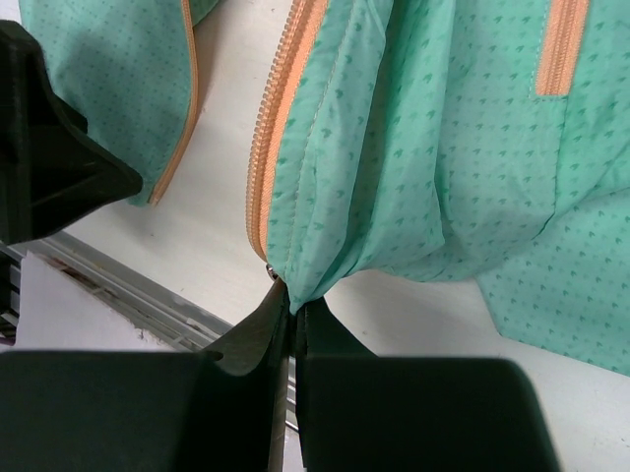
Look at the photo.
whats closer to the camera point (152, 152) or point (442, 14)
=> point (442, 14)
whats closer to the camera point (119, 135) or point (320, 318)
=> point (320, 318)
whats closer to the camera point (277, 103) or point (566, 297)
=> point (277, 103)
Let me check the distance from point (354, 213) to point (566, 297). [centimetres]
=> 11.2
